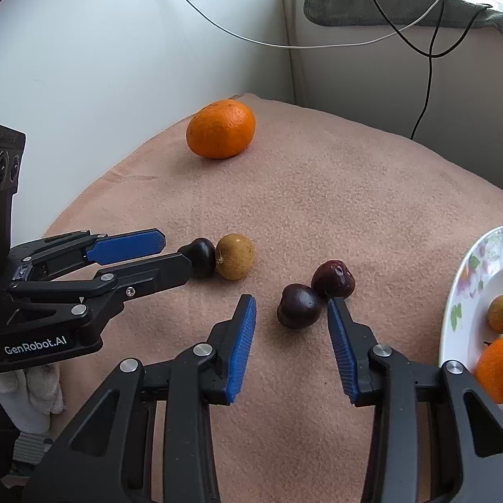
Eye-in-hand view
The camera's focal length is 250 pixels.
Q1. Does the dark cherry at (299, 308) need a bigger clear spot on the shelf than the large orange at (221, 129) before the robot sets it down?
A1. no

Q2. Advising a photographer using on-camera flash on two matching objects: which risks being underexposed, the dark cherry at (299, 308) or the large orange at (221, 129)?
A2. the large orange

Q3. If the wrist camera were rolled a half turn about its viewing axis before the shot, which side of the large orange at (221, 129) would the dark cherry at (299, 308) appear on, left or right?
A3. left

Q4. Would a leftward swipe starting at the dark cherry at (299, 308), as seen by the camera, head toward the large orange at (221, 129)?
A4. yes

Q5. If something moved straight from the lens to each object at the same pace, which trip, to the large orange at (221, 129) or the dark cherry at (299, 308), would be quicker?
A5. the dark cherry

